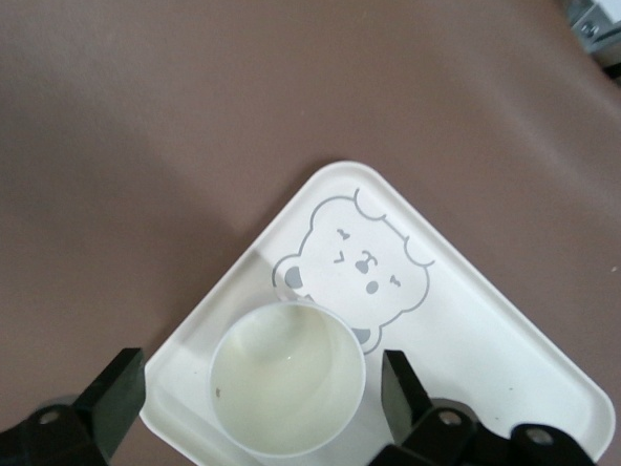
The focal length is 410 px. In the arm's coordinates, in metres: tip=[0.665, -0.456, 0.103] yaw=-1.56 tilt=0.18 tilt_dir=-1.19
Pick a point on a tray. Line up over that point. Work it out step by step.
Tray: pixel (349, 248)
Spot straight below the gripper: (247, 309)
Gap right in the image ≈ 0.071 m
Gap up in the image ≈ 0.038 m
Image right, in the arm's axes = (cos(yaw), sin(yaw)) = (cos(-1.56), sin(-1.56)) = (0.011, -1.000)
Image up, in the arm's axes = (-sin(yaw), cos(yaw)) = (1.000, 0.011)
Move = gap right · image right + gap up · image up = 0.071 · (0.011, -1.000) + 0.038 · (1.000, 0.011) = (0.039, -0.071) m
Target = tip + move = (0.665, -0.456) + (0.039, -0.071) = (0.704, -0.527) m
Distance to move = √(0.039² + (-0.071)²) = 0.081 m
Lined up before moving (within 0.02 m)? 0.081 ≥ 0.02, so no
